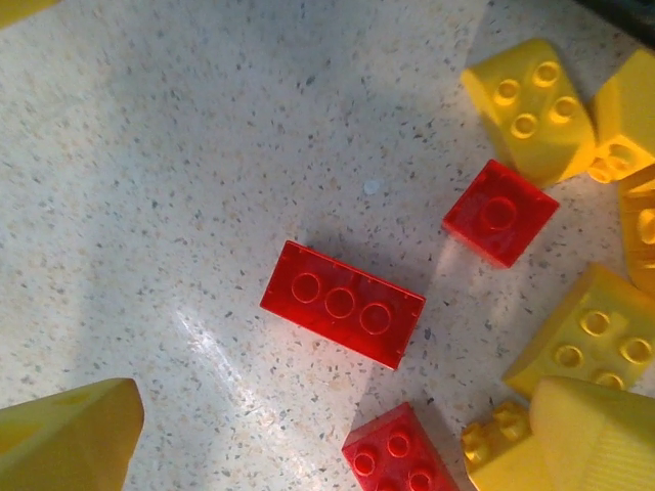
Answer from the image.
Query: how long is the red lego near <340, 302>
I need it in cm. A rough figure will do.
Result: 6 cm
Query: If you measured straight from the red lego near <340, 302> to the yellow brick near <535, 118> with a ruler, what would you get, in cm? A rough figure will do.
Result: 11 cm
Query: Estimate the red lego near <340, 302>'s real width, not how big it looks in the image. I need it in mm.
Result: 31 mm
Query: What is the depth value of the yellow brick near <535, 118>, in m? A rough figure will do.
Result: 0.16 m
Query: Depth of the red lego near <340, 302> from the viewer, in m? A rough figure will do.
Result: 0.17 m
